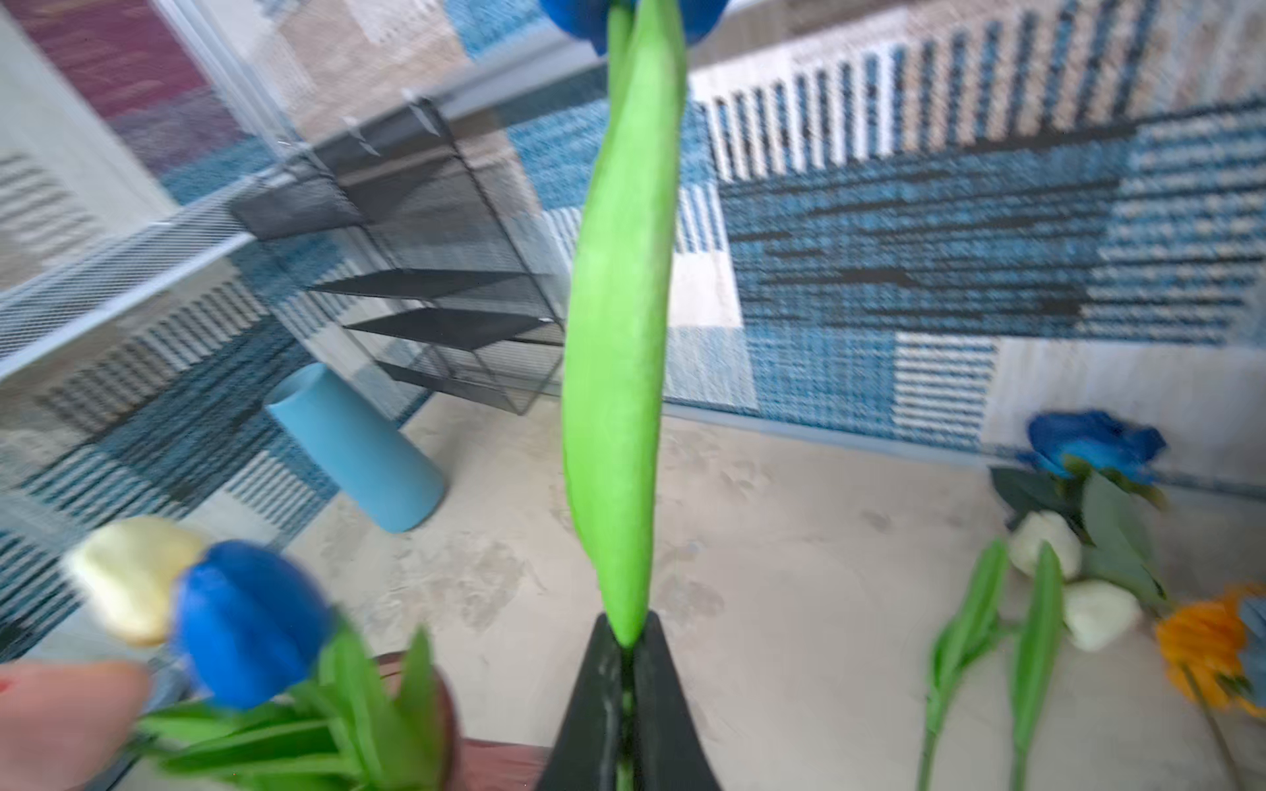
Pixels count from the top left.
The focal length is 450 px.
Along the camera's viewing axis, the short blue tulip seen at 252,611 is 12.1 cm out.
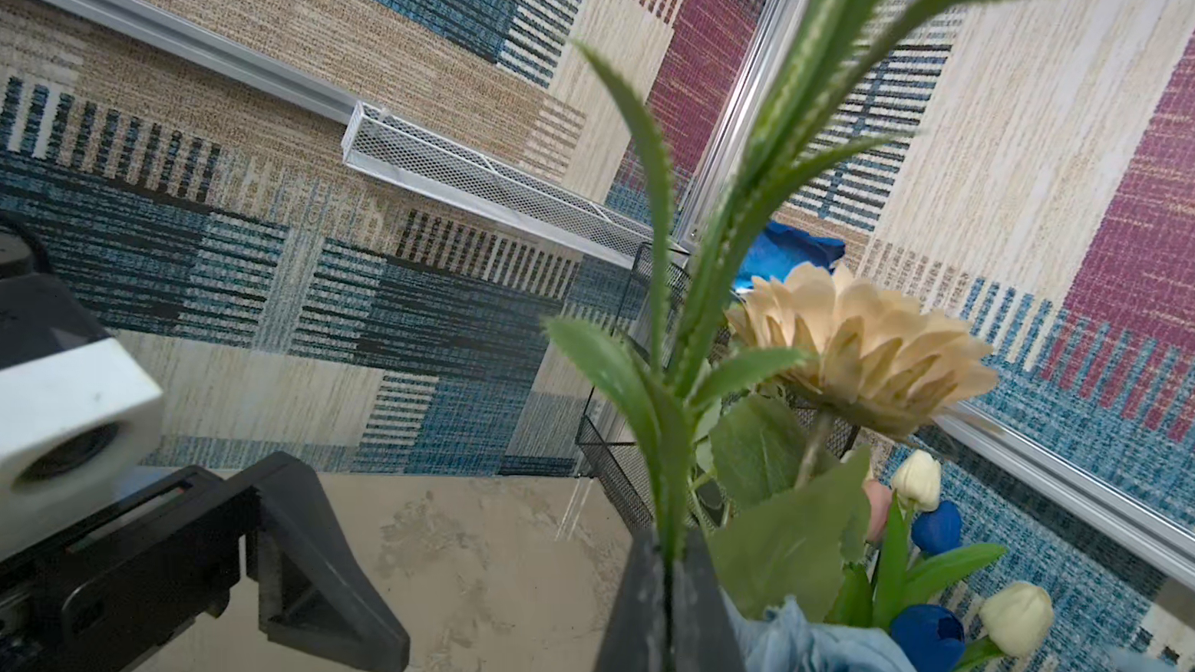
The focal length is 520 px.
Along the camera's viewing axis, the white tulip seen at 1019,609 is 33.3 cm out.
